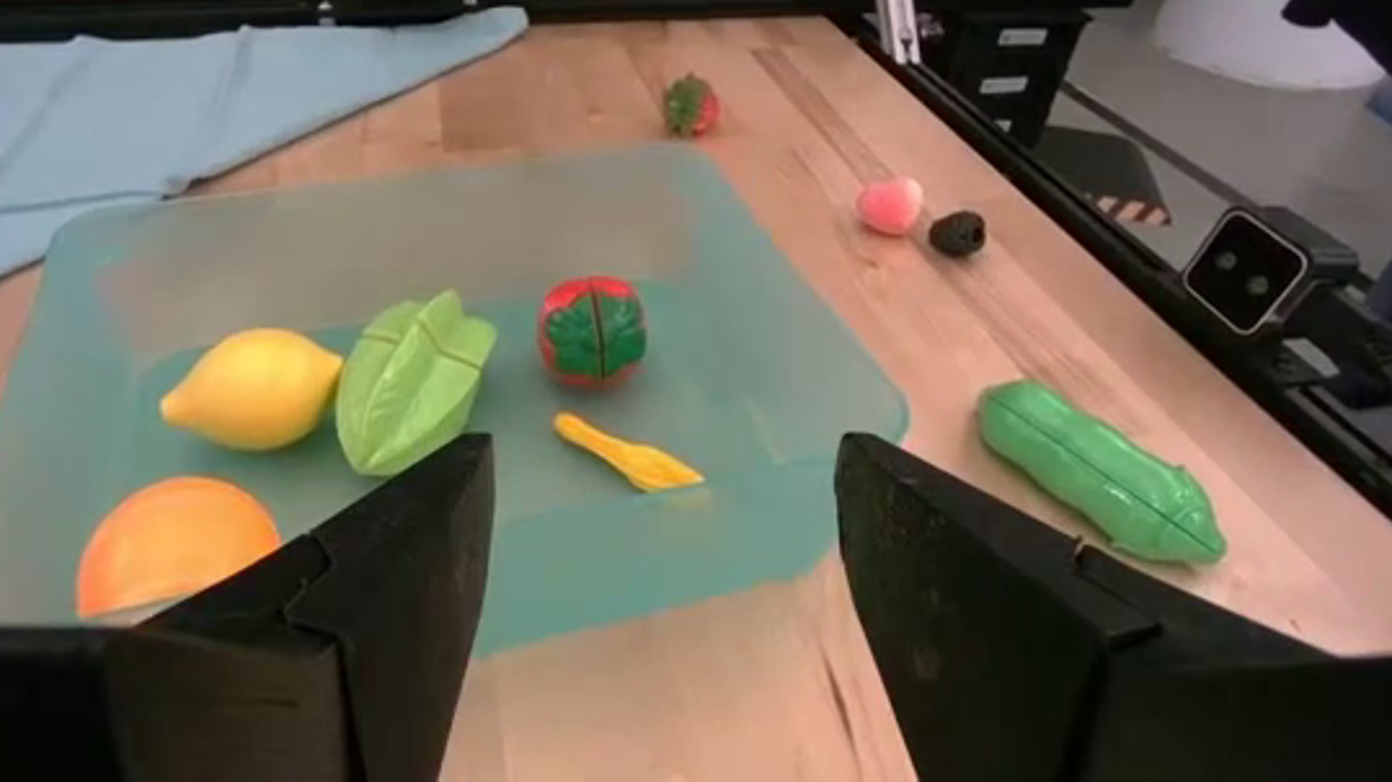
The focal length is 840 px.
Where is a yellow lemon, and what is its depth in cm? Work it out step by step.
Pixel: (251, 396)
Endpoints: (195, 364), (320, 412)
Apparent span = sqrt((320 - 195)^2 + (412 - 364)^2) = 134 px
Physical span: about 4.6 cm
Depth = focal length * physical span / apparent span = 840 * 4.6 / 134 = 28.8 cm
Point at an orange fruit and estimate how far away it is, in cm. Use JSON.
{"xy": [187, 532], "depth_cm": 21.9}
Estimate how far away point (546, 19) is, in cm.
66.3
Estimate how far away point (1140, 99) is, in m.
2.728
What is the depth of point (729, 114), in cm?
54.6
